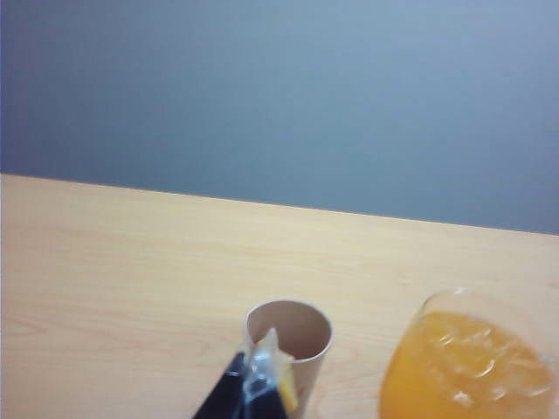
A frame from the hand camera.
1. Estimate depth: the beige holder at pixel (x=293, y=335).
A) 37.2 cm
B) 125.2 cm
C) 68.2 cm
A) 37.2 cm
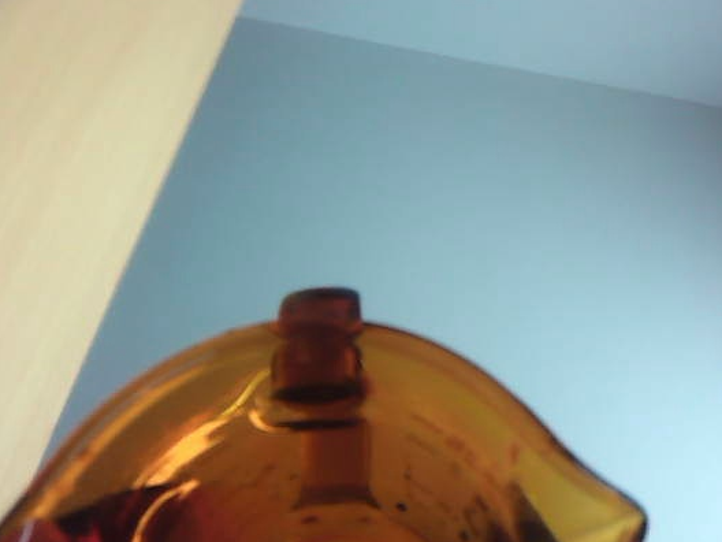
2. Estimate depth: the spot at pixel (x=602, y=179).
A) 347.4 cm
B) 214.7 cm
B) 214.7 cm
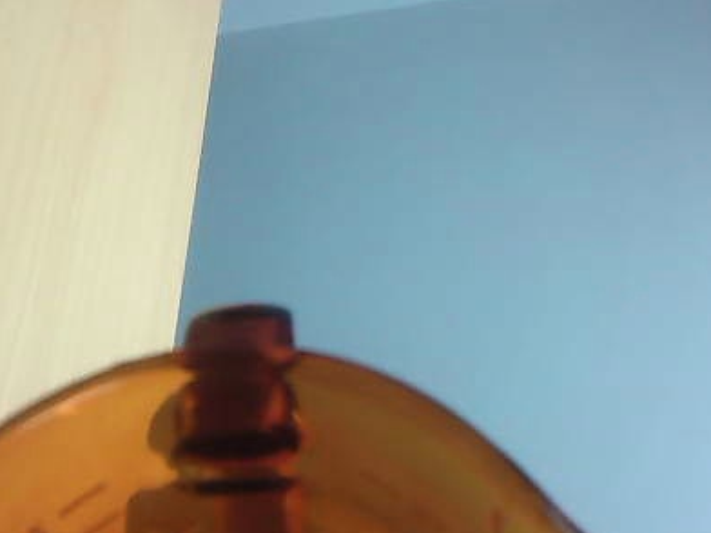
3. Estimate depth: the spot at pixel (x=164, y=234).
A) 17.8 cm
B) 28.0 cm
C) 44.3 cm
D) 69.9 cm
D) 69.9 cm
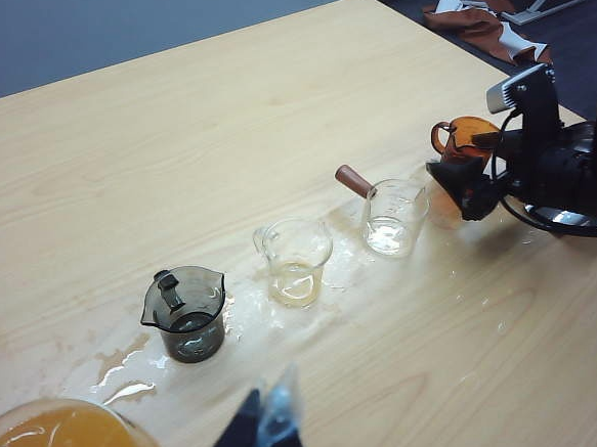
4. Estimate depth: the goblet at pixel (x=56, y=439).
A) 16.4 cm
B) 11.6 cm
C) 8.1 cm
A) 16.4 cm
